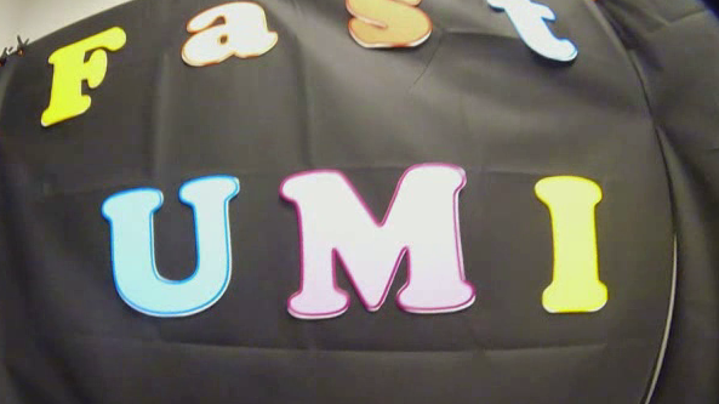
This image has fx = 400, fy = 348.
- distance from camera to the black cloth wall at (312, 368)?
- ~67.8 cm
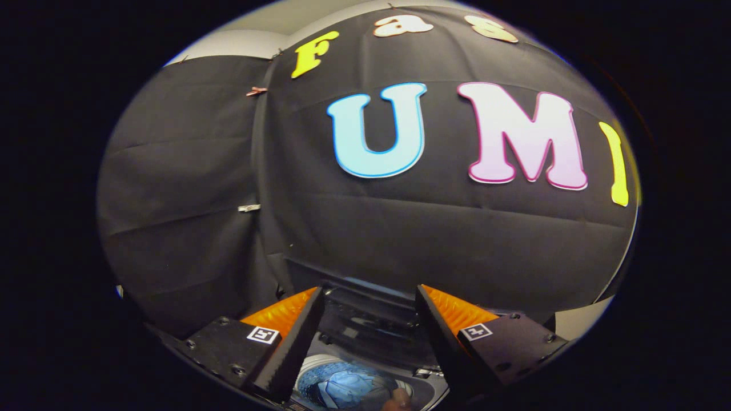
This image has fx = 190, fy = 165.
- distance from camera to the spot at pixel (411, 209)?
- ~49.5 cm
